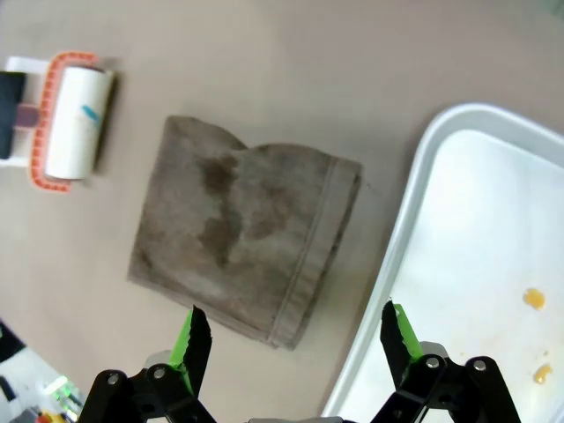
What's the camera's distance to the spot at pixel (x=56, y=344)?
From where the picture was taken, the spot at pixel (x=56, y=344) is about 0.360 m away.
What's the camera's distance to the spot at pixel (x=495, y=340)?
From where the picture was taken, the spot at pixel (x=495, y=340) is about 0.214 m away.
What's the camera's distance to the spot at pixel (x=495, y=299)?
From where the picture was taken, the spot at pixel (x=495, y=299) is about 0.212 m away.
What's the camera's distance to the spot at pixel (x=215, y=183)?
From where the picture was taken, the spot at pixel (x=215, y=183) is about 0.249 m away.
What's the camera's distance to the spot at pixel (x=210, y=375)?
From where the picture was taken, the spot at pixel (x=210, y=375) is about 0.289 m away.
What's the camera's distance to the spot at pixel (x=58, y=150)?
From where the picture was taken, the spot at pixel (x=58, y=150) is about 0.238 m away.
